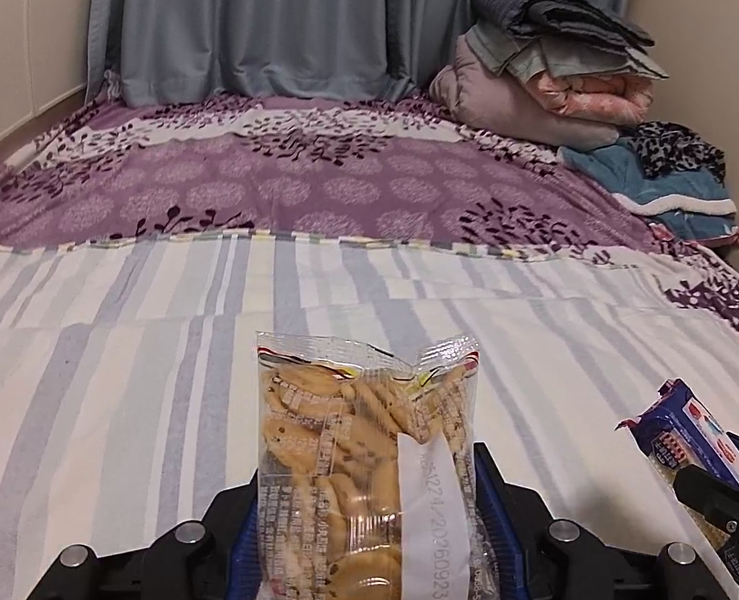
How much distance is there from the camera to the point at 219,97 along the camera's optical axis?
3.621 feet

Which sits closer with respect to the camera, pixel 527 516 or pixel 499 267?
pixel 527 516

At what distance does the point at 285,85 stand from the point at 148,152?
1.902 feet

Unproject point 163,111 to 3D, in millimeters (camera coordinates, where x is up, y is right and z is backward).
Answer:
(557, -581, -986)

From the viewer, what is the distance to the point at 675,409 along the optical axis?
0.147 meters

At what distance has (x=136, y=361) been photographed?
0.268m

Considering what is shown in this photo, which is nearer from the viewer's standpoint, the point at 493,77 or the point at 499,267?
the point at 499,267

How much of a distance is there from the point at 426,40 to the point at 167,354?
134.8 cm

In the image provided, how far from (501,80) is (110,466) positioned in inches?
50.16

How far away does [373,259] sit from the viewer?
514 mm

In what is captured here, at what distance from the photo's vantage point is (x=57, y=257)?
435 mm

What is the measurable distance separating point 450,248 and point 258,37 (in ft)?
3.299

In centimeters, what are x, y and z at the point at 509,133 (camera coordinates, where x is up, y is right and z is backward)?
(51.3, 41.4, -112.6)

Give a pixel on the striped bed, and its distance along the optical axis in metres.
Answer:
(43, 394), 0.224 metres

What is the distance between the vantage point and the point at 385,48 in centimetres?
111.0

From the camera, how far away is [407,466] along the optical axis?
0.312 ft

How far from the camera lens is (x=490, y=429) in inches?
9.78
